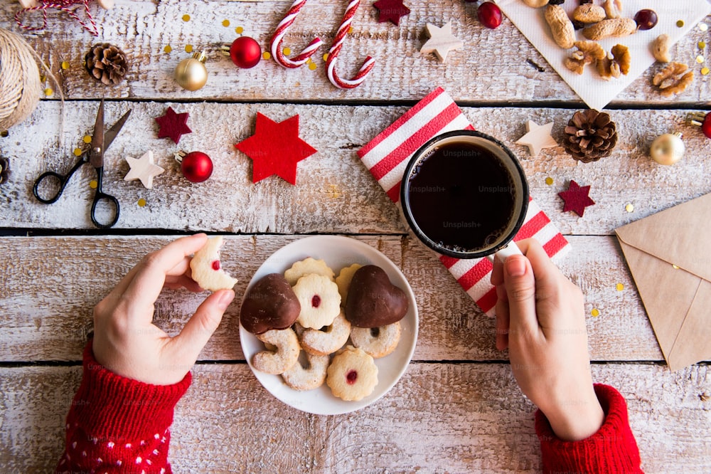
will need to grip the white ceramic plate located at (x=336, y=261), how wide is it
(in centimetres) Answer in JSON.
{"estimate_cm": 15.6}
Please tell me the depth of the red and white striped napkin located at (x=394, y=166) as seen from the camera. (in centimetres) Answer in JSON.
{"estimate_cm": 60.5}
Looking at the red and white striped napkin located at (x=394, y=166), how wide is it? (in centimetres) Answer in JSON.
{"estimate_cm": 9.8}
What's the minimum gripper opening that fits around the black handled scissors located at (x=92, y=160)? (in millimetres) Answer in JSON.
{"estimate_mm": 70}
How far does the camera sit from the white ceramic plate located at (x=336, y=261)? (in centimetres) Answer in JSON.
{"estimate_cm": 59.6}
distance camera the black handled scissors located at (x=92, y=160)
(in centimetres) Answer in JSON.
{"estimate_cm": 60.3}
